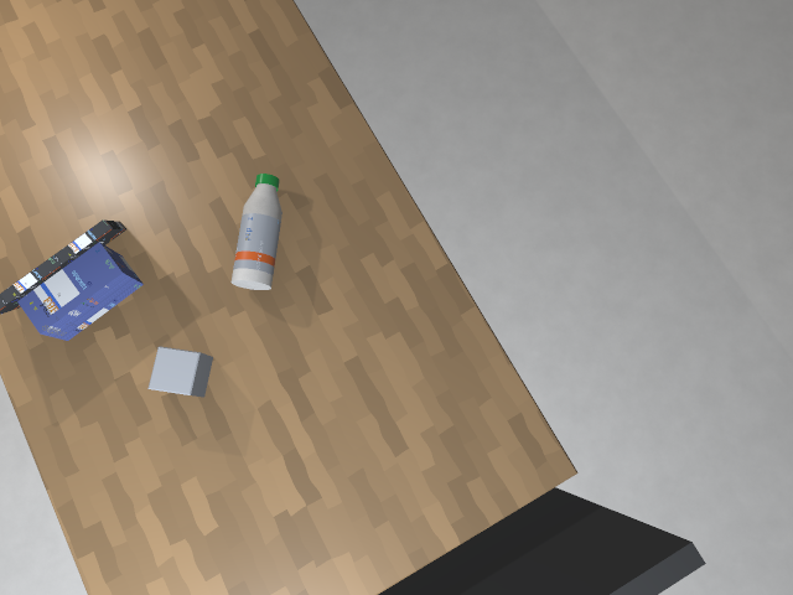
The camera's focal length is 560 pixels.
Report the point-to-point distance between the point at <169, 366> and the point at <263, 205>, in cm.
Approximately 23 cm.
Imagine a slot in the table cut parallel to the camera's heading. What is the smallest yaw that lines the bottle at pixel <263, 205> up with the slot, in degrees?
Approximately 6°.
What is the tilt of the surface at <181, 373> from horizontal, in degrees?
Approximately 0°.
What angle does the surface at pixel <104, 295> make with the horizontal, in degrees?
Approximately 89°.
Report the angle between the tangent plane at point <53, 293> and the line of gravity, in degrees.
Approximately 90°.
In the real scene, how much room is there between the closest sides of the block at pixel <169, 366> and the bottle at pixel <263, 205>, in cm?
Approximately 9 cm.
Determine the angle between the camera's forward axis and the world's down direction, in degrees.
Approximately 13°.
